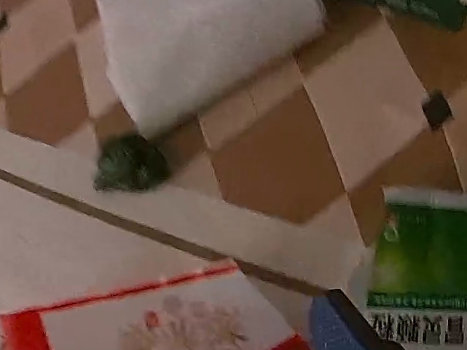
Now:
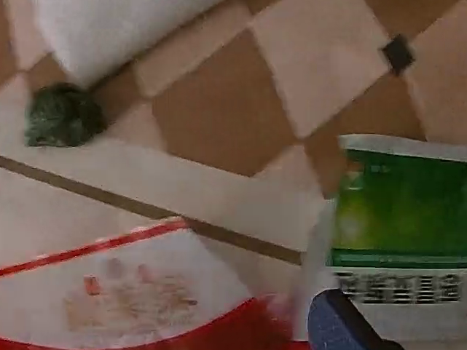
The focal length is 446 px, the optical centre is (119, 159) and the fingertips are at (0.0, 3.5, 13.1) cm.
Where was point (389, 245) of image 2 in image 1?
[422, 288]
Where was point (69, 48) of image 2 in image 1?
[137, 100]
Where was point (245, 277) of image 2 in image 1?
[290, 317]
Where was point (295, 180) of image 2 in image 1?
[339, 229]
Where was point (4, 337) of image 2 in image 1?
out of view
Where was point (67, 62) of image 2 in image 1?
[134, 113]
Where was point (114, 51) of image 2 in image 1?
[179, 105]
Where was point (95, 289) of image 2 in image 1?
[153, 322]
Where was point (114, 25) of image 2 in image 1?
[179, 81]
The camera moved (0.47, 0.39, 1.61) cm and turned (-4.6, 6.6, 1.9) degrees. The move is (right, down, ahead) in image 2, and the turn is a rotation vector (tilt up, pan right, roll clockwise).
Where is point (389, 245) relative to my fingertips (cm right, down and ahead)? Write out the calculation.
In image 1: (422, 288)
Lens distortion: too large to triangulate
Estimated depth ≈ 12.9 cm
Right of the camera ≈ 9.2 cm
Down from the camera ≈ 2.9 cm
Offset = (right, down, depth) - fingertips = (9.2, 2.9, 12.9) - (0.0, 3.5, 13.1) = (9.2, -0.6, -0.2) cm
Between the fingers? no
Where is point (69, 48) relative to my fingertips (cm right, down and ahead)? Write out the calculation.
In image 1: (137, 100)
Lens distortion: too large to triangulate
Estimated depth ≈ 17.2 cm
Right of the camera = (x - centre x) · depth / focal length = (69 - 119) · 17.2 / 446 = -1.9 cm
Down from the camera = (y - centre y) · depth / focal length = (48 - 159) · 17.2 / 446 = -4.3 cm
Offset = (right, down, depth) - fingertips = (-1.9, -4.3, 17.2) - (0.0, 3.5, 13.1) = (-1.9, -7.8, 4.1) cm
Between the fingers? no
